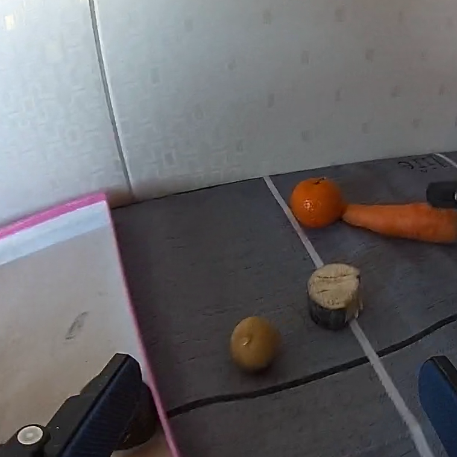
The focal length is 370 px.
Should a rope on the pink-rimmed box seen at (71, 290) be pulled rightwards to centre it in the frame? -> yes
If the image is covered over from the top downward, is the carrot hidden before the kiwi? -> yes
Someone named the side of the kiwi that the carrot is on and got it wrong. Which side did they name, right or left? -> left
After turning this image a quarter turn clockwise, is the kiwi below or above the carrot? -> above
